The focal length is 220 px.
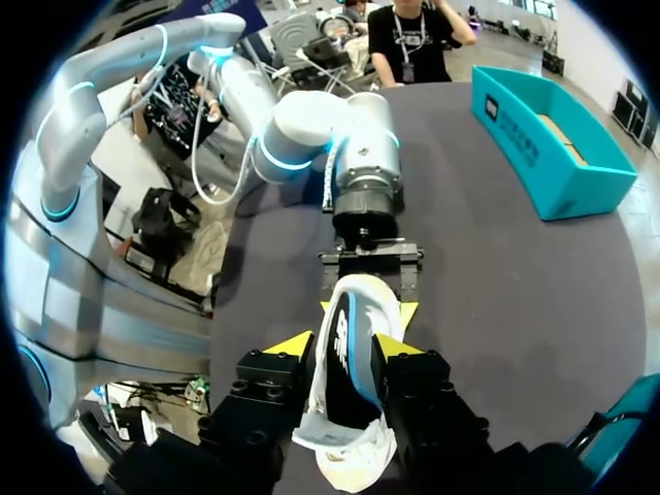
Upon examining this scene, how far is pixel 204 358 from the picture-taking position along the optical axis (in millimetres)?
578

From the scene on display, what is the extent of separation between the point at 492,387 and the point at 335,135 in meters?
0.413

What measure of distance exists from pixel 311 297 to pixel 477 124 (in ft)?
1.789

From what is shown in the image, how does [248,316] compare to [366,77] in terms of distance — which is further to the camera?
[366,77]

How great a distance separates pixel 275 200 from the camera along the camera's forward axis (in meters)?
0.457

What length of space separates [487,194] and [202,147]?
1468 millimetres

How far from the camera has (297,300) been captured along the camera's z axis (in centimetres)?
33.8

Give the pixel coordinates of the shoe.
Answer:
(356, 360)

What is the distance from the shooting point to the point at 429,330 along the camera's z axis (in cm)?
26.1

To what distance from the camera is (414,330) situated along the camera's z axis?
10.52 inches

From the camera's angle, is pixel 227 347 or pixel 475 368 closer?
pixel 475 368

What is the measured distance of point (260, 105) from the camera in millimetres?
298

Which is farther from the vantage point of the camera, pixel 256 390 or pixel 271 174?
pixel 271 174

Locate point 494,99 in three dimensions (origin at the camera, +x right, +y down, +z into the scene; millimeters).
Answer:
(313, -321, 283)

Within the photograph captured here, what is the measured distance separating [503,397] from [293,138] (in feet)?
1.501

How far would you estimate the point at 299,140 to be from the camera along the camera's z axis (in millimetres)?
266

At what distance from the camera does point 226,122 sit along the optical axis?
3.418 ft

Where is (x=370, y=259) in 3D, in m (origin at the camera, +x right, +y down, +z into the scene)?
(0.033, 0.007, 0.272)
